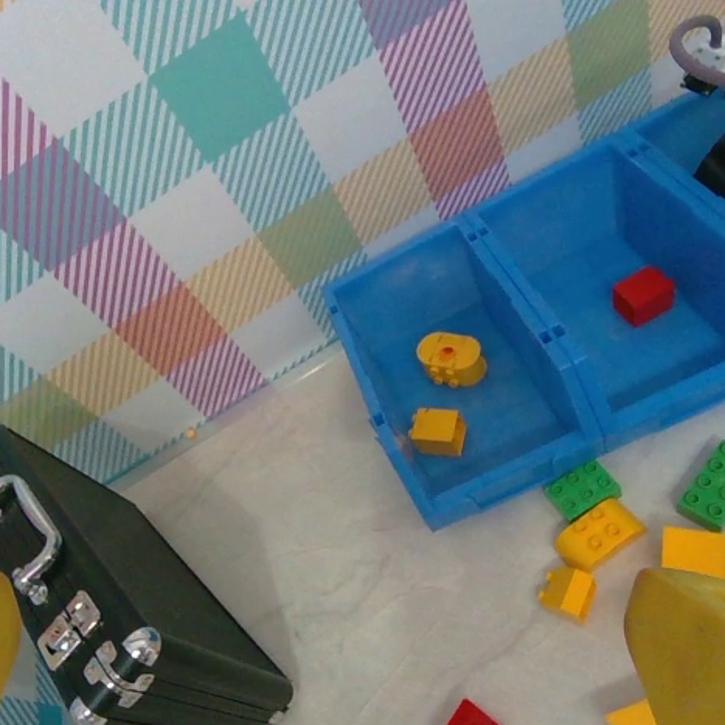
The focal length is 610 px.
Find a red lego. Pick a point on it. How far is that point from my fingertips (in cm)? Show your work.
Where the fingertips would meet: pixel (320, 605), depth ≈ 9.3 cm
Red lego: pixel (643, 295), depth ≈ 53.6 cm
Ahead = object depth − fingertip depth = 53.6 − 9.3 = 44.3 cm
Right of the fingertips ≈ 28.9 cm
Down from the fingertips ≈ -10.5 cm
Straight-line distance = √(ahead² + right² + down²) = √(44.3² + 28.9² + (-10.5)²) = 53.9 cm
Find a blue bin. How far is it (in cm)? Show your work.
Position in the image: (530, 423)
Edges: (398, 250), (518, 491)
Size in pixels = √((518 − 398)² + (491 − 250)²) = 269 px
Actual size ≈ 24.5 cm
Depth = focal length × actual size ÷ size in pixels = 610 × 24.5 ÷ 269 = 55.6 cm
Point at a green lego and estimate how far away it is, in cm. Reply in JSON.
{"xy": [716, 496], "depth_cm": 43.9}
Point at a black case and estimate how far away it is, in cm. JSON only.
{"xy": [143, 651], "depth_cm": 34.7}
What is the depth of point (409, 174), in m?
0.617
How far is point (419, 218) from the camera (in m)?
0.658
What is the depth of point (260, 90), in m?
0.512
